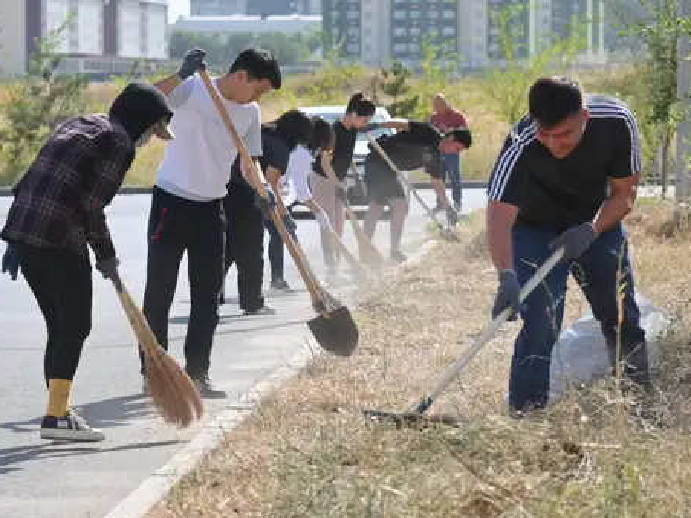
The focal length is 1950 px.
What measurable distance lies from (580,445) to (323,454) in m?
0.82

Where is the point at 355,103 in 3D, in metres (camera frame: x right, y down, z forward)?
(0.08, -1.32, 16.46)

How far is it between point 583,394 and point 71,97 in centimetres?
3483

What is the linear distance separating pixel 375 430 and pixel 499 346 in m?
3.67

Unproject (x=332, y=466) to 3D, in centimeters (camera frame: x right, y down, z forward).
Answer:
(-4, 62, 583)

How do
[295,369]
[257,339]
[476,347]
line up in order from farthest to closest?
[257,339] > [295,369] > [476,347]

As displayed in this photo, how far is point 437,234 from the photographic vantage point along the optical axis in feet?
67.7

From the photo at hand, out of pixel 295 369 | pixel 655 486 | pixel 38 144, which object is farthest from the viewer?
pixel 38 144

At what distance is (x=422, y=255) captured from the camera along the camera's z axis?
58.1 feet

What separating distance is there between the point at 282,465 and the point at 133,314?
2.21m

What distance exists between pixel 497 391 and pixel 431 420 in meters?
1.93

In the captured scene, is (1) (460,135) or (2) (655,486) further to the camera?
(1) (460,135)

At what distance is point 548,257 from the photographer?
7443mm

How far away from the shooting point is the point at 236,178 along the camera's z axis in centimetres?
1197

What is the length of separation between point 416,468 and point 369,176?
12.4m

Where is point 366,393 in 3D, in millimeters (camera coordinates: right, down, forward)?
(90, 589, 8537)

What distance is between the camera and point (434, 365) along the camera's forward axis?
958cm

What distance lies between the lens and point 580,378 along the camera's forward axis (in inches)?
321

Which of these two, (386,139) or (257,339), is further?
(386,139)

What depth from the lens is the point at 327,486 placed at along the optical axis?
17.7ft

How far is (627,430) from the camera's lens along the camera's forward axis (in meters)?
6.14

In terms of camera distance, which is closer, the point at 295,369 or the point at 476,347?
the point at 476,347

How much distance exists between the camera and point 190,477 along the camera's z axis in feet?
22.1
